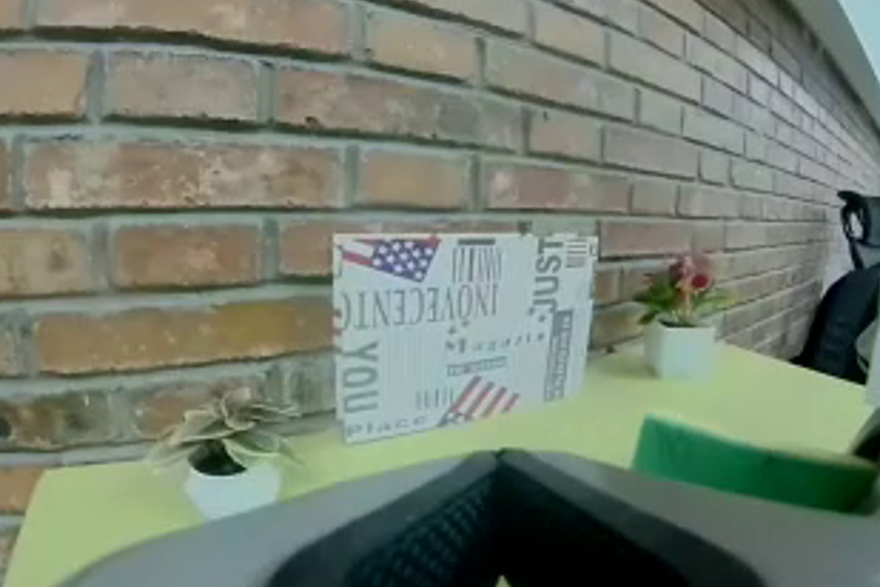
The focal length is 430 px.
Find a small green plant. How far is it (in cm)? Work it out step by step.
Location: (679, 297)
Endpoints: (642, 318), (714, 277)
Size in pixels = sqrt((714 - 642)^2 + (318 - 277)^2) = 83 px
Real size: about 9.7 cm
Distance from the camera = focal length * real size / size in pixels = 430 * 9.7 / 83 = 50.3 cm
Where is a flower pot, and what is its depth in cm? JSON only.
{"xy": [249, 488], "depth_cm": 21.7}
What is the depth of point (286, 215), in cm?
31.0
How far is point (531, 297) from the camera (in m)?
0.394
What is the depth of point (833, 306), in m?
0.721
